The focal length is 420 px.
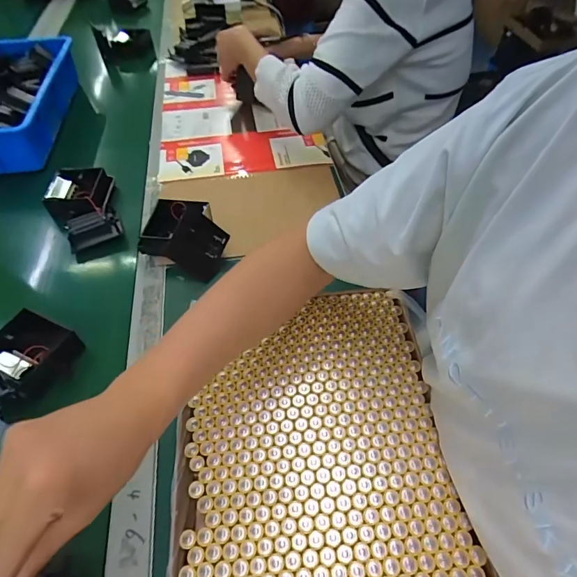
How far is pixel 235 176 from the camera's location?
74.0cm

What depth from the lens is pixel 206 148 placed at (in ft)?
2.562

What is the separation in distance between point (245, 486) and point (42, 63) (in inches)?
38.84

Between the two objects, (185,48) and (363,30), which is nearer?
(363,30)

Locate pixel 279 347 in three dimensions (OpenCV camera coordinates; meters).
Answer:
(-0.010, 0.065, 0.459)

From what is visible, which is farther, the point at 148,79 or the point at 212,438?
the point at 148,79

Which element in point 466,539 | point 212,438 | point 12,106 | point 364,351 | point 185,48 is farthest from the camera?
point 185,48

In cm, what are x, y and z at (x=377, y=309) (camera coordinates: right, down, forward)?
(10.5, 2.4, 49.4)

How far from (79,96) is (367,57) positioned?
67.6 centimetres

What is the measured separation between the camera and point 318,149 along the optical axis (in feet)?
2.543

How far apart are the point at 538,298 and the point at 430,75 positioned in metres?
0.685

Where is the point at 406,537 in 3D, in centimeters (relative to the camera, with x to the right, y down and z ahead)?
(9.8, 20.6, 34.5)

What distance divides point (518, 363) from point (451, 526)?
193mm

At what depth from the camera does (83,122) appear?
97.5cm

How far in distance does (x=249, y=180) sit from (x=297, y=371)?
0.406 meters

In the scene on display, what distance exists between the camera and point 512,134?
254 millimetres

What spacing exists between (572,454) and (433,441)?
0.186 m

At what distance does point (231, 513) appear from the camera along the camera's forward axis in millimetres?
356

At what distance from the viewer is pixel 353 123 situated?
83.8cm

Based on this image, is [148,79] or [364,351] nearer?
[364,351]

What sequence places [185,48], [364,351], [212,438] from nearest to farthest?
[212,438]
[364,351]
[185,48]

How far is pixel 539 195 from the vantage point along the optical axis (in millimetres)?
240

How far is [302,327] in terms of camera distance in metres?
0.475
